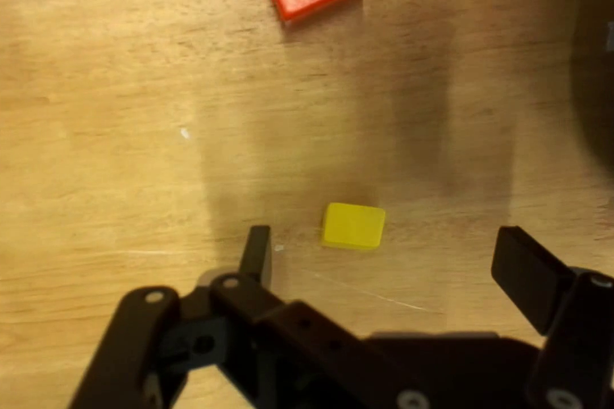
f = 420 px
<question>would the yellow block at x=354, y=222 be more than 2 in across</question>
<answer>No</answer>
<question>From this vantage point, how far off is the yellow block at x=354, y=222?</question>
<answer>7.9 in</answer>
